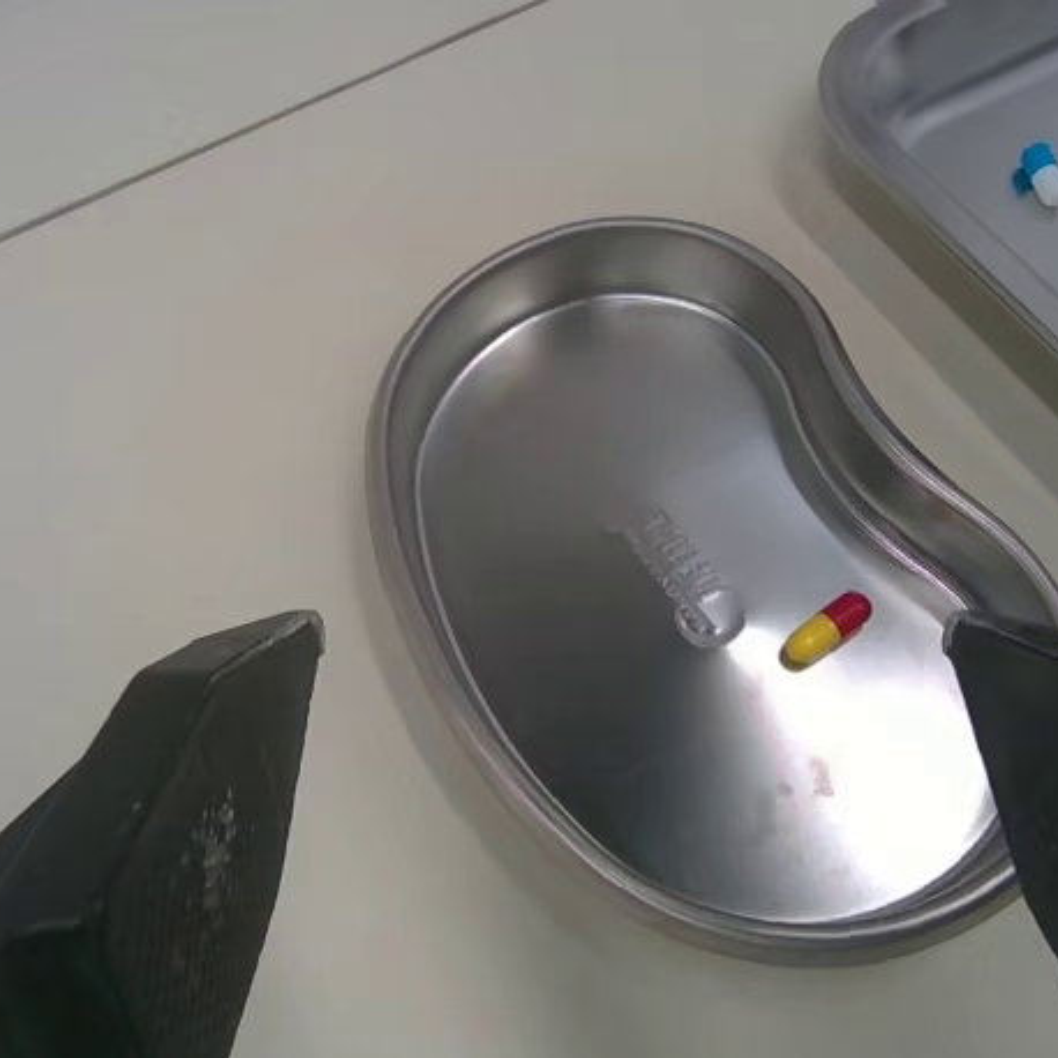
The span of the tray at (638, 463) along its longest direction is 17 cm.
The estimated width of the tray at (638, 463) is 11 cm.
Between the tray at (638, 463) and the red-yellow capsule at (835, 624), the lens is nearest to the red-yellow capsule.
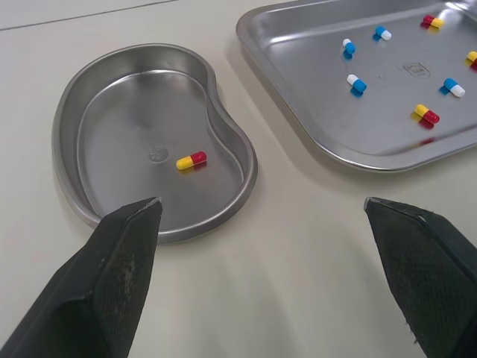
Between the tray at (141, 108) and the small stamped emblem at (418, 71), the lens is nearest to the tray.
